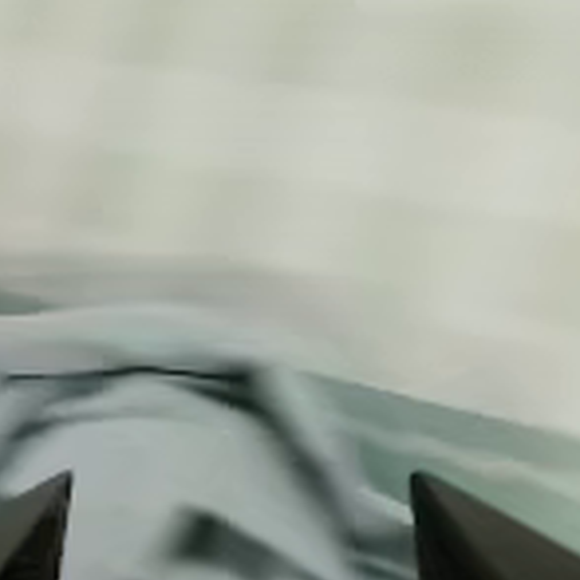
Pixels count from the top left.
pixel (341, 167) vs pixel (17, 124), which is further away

Pixel (17, 124).

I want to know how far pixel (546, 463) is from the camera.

352 millimeters.

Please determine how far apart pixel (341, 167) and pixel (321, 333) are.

72 millimeters.

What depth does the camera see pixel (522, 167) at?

358 millimeters.

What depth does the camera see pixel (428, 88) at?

376 millimeters.

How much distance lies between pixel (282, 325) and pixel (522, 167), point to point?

120 millimeters.

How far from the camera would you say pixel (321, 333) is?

392 millimeters.

